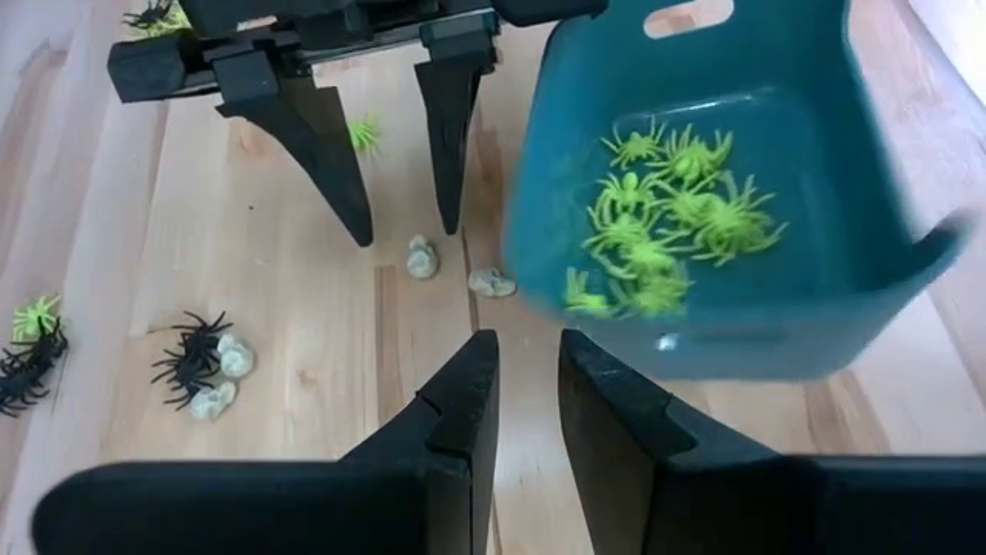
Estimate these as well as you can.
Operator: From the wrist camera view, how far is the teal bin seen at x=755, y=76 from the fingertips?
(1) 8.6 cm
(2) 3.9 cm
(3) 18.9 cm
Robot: (3)
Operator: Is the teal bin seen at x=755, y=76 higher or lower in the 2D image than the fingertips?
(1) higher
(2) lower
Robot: (1)
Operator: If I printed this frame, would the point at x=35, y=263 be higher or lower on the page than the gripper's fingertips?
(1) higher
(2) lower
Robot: (1)
